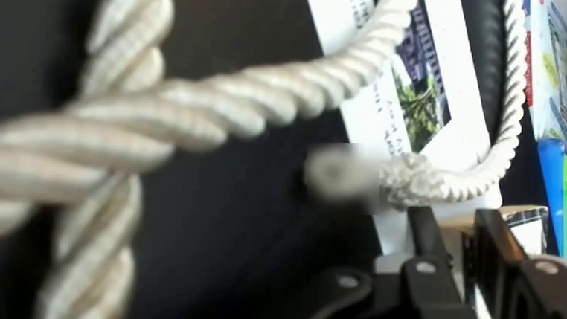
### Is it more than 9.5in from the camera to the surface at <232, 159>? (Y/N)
N

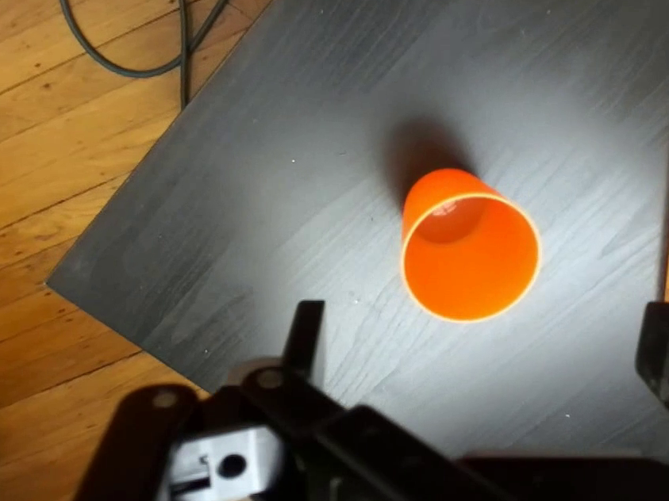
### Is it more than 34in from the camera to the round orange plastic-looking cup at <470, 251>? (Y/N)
N

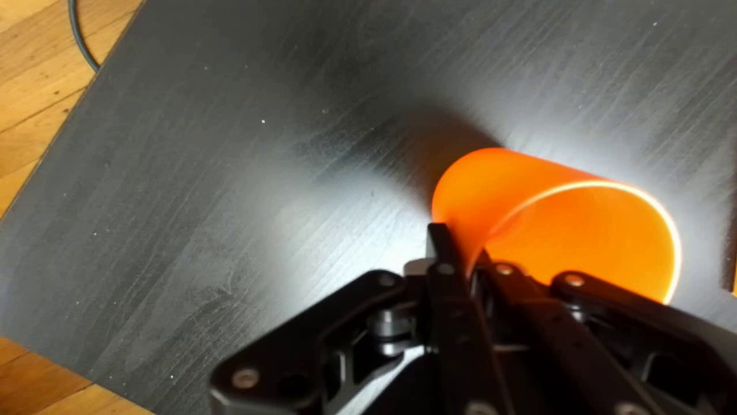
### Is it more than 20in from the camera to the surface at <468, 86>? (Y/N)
N

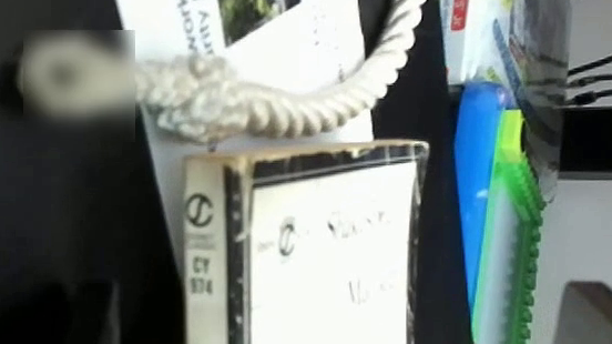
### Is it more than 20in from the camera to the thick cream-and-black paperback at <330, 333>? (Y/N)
N

